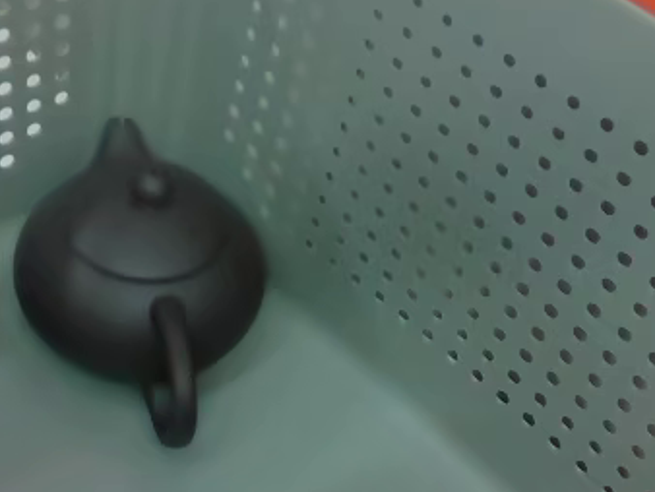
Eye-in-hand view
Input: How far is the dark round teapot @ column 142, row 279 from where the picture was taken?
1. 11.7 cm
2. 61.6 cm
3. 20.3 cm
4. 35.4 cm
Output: 4.
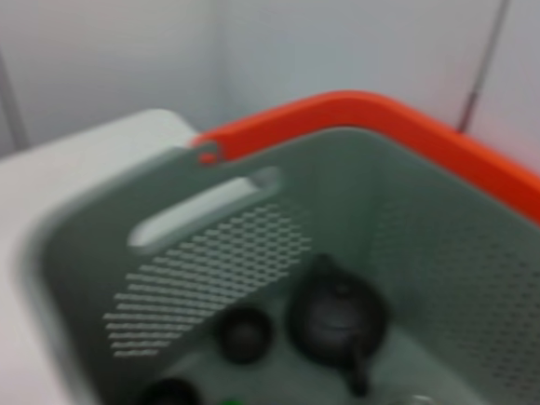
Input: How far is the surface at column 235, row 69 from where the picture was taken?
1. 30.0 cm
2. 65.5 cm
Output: 2.
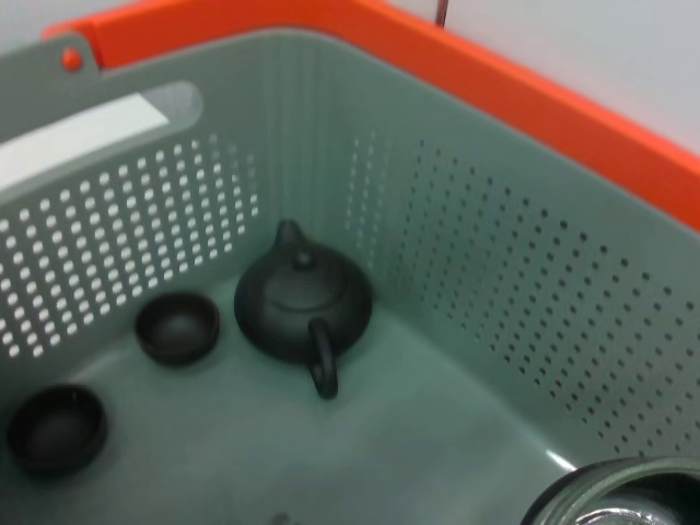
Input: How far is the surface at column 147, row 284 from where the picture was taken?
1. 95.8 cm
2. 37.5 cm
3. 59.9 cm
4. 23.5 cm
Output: 2.
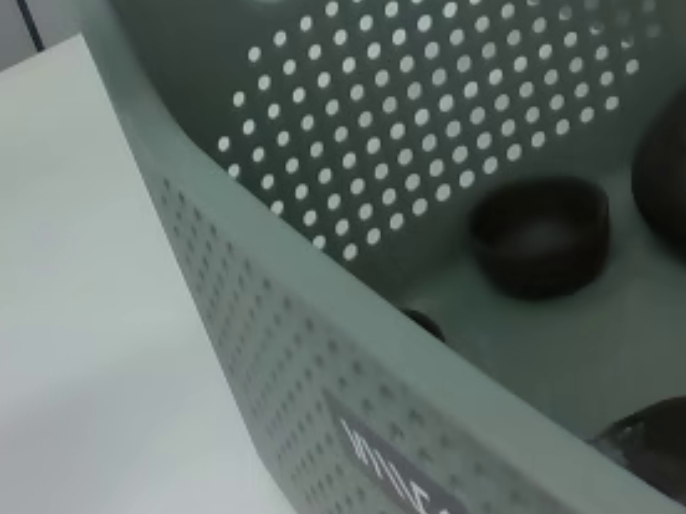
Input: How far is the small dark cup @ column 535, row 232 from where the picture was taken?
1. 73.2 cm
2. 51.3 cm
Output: 2.
